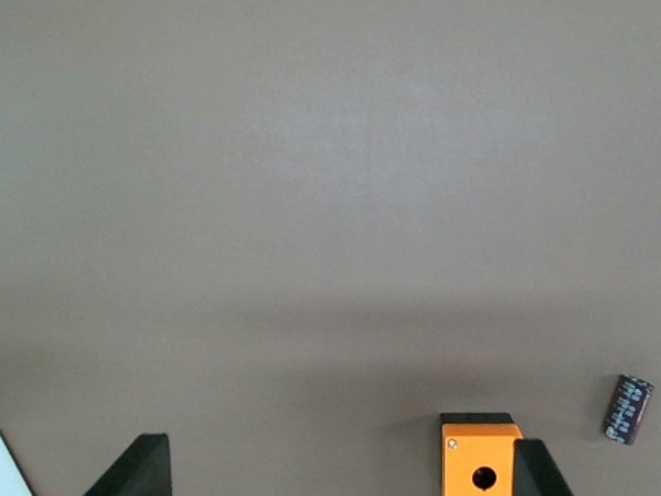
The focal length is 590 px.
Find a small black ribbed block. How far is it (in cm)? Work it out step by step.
Position in the image: (628, 409)
Edge pixels: (615, 440), (637, 379)
Size in pixels = √((637 - 615)² + (440 - 379)²) = 65 px
Actual size ≈ 6.3 cm
Distance from the camera = focal length · actual size / size in pixels = 590 · 6.3 / 65 = 57.2 cm
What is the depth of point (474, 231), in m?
0.576
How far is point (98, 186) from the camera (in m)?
0.578
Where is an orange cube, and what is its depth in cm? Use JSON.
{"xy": [480, 472], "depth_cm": 53.2}
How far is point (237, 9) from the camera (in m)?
0.564
